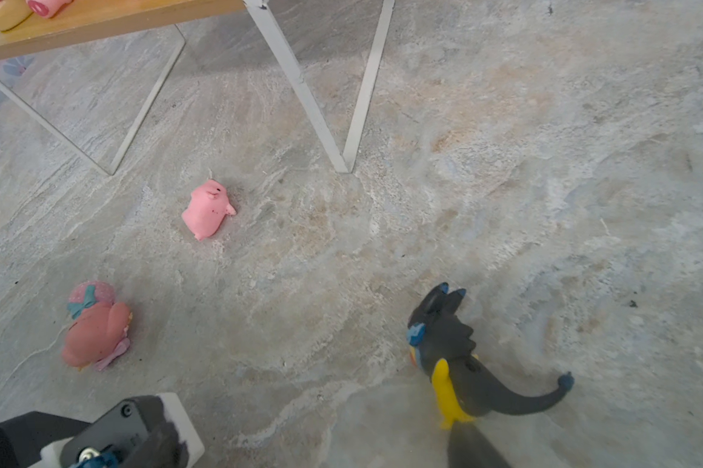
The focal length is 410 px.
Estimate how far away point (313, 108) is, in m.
0.27
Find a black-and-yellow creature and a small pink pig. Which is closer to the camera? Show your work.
Black-and-yellow creature: pixel (468, 390), depth ≈ 19.5 cm
Small pink pig: pixel (209, 206), depth ≈ 34.0 cm
Compare the depths: 19.5 < 34.0
Answer: black-and-yellow creature
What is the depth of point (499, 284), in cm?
25.0
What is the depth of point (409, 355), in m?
0.25
